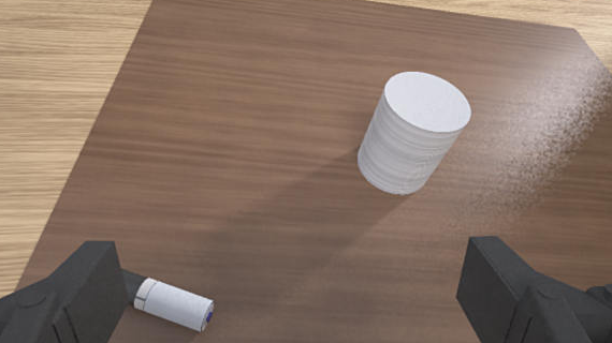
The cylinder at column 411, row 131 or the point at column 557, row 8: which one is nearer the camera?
The cylinder at column 411, row 131.
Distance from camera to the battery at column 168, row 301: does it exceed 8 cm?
Yes.
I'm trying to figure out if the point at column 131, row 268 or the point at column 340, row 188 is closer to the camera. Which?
The point at column 131, row 268.
